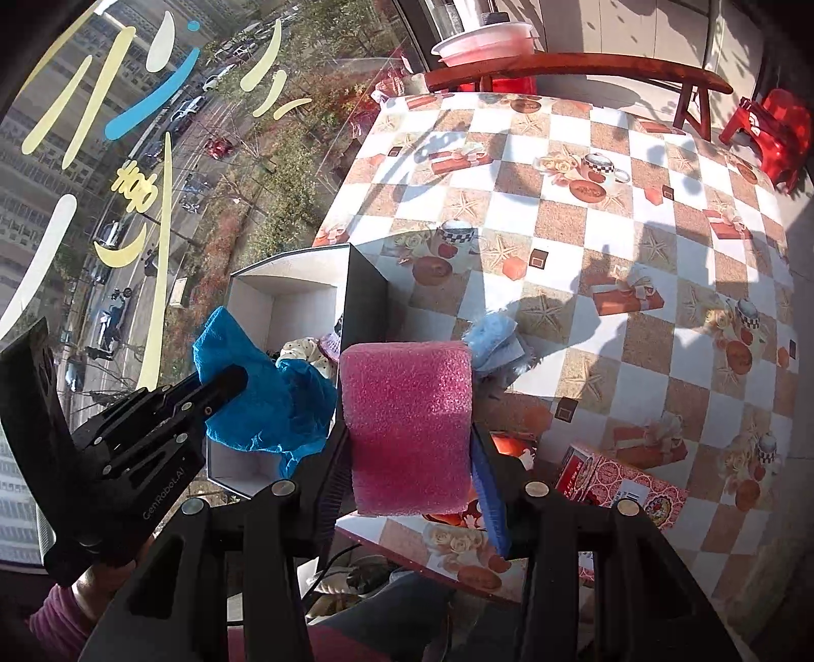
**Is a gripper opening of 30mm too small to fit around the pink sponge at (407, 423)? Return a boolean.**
true

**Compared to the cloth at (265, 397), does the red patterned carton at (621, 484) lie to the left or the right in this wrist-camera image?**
right

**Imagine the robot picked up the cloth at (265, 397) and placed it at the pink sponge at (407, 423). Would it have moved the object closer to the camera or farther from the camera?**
closer

